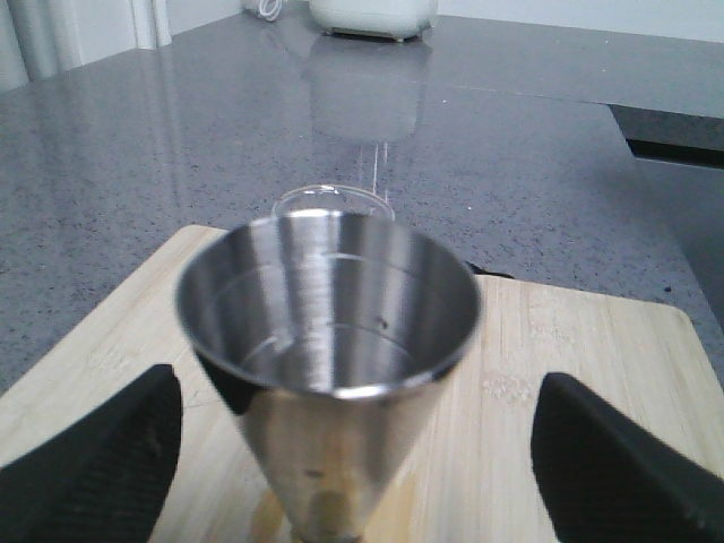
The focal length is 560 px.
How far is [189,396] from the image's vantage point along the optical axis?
0.217m

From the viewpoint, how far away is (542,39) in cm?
105.0

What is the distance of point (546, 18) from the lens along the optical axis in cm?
119.0

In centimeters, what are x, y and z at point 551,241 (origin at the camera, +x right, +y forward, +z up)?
(12.8, 38.0, 0.5)

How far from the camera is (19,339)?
264 millimetres

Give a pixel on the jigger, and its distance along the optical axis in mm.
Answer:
(329, 307), 119 mm

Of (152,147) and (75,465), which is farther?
(152,147)

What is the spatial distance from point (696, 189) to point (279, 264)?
29.22 inches

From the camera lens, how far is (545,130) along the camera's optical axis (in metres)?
0.586

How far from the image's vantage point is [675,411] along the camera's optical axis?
0.746 ft

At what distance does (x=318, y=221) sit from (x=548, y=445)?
0.060 metres

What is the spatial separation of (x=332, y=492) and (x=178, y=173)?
38.0 centimetres

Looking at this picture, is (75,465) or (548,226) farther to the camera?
(548,226)

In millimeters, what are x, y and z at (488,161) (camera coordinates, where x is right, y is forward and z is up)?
(113, 502, 79)

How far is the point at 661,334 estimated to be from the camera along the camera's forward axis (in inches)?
10.59

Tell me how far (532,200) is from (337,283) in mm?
349

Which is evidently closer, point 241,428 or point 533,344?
point 241,428

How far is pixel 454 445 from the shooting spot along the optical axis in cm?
20.5
